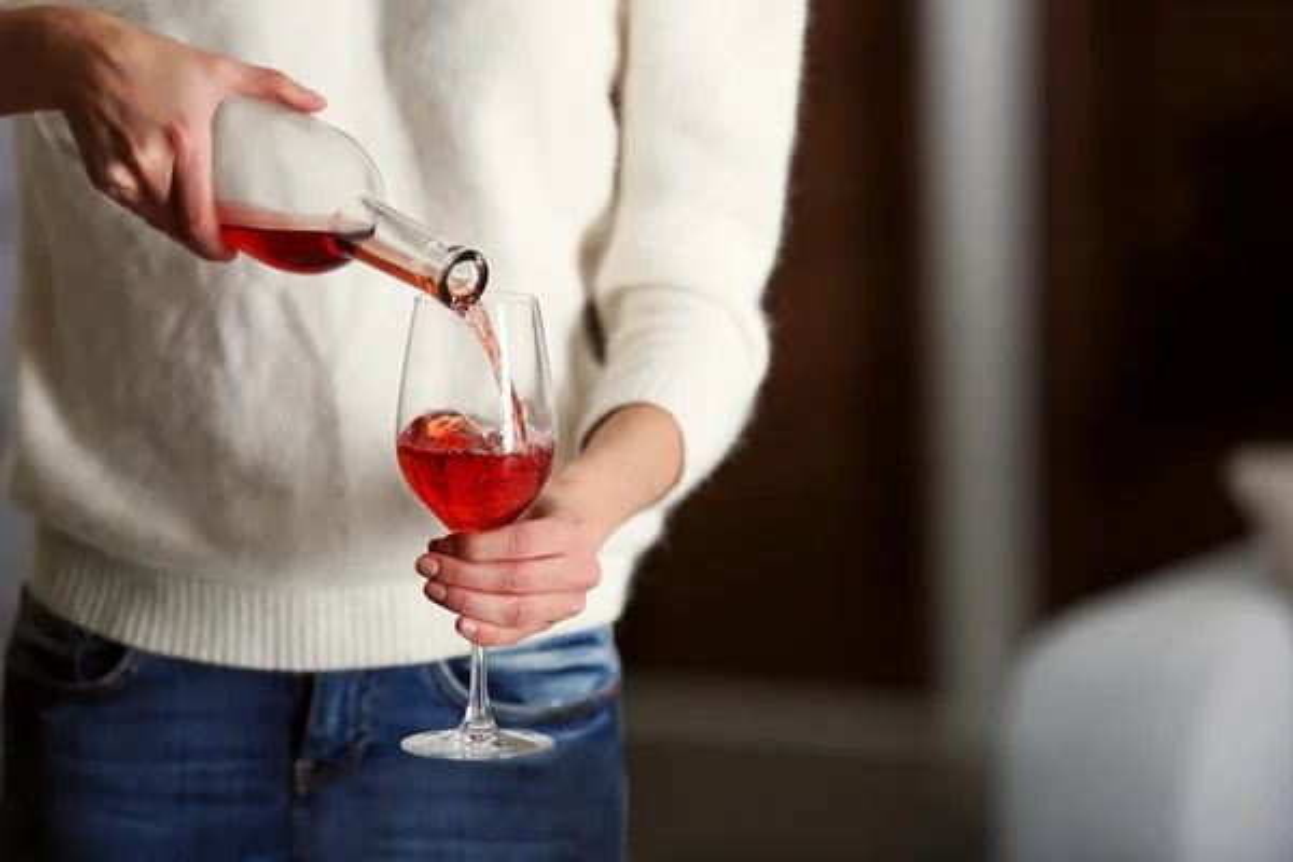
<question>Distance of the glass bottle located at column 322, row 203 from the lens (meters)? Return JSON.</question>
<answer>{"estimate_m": 1.431}</answer>
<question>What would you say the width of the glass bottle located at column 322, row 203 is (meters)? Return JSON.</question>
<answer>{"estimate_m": 0.070}</answer>
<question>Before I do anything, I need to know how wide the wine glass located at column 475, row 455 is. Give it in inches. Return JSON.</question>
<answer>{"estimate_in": 3.0}</answer>
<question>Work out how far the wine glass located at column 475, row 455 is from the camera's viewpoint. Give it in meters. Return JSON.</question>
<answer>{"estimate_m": 1.445}</answer>
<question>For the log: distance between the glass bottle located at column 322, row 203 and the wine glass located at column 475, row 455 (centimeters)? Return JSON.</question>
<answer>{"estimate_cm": 14.4}</answer>
